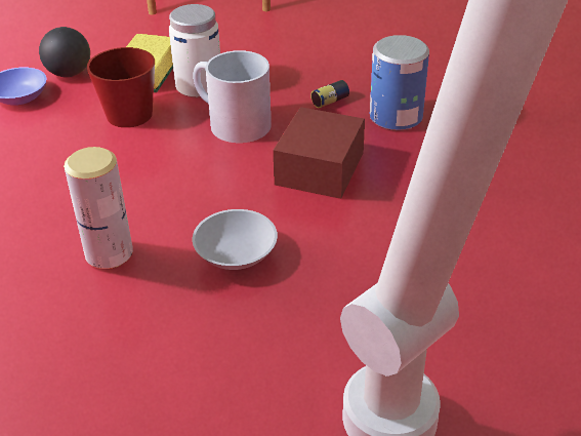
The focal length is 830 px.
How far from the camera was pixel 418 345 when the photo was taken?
0.650 m

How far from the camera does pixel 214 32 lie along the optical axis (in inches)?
44.91

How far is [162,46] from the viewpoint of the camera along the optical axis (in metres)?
1.233

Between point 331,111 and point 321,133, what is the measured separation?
147 mm

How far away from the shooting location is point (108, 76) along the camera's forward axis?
1151 millimetres

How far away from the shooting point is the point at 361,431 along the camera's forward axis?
2.381 feet

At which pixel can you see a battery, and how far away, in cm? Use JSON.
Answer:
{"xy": [330, 93], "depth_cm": 116.0}

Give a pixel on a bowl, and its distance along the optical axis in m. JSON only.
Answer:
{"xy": [15, 85], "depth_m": 1.217}

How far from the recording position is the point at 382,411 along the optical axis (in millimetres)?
723

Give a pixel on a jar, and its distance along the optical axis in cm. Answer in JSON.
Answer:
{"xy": [193, 44], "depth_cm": 113.3}

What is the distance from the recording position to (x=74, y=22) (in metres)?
1.380

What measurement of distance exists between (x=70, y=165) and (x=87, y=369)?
0.205 metres

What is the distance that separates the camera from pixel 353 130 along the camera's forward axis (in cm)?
103.0

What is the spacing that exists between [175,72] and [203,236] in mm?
336

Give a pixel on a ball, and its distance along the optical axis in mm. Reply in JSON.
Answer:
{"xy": [65, 51], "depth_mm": 1193}

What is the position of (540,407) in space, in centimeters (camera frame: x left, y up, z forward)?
(-23.4, -17.7, 77.5)

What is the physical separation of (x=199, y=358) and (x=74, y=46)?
1.898 feet

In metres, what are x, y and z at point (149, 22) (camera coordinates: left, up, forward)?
(0.235, 0.326, 1.377)
